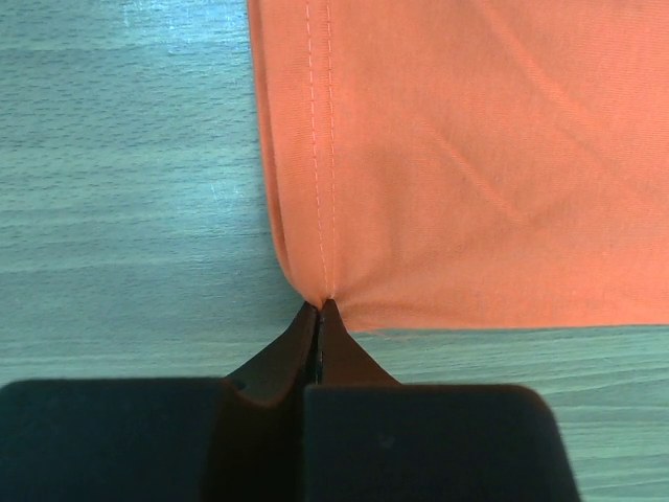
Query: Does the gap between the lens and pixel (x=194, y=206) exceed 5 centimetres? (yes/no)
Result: yes
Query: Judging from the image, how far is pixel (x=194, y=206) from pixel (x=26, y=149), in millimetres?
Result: 52
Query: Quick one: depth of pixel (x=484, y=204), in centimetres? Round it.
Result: 14
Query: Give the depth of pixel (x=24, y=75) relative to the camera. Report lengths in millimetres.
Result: 113
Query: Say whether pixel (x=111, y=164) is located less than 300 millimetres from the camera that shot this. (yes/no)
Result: yes
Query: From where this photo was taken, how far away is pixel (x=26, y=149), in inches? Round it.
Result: 5
